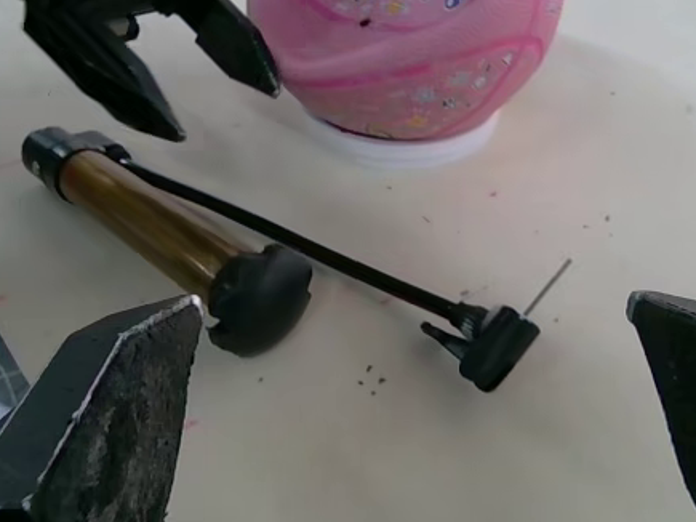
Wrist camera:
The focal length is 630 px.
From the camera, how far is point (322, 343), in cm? 25.1 cm
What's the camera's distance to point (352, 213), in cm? 31.4 cm
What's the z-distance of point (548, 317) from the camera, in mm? 252 mm
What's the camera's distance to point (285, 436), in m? 0.219 m
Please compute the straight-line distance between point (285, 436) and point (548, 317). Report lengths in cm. 11.5 cm
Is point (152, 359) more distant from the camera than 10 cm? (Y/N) N
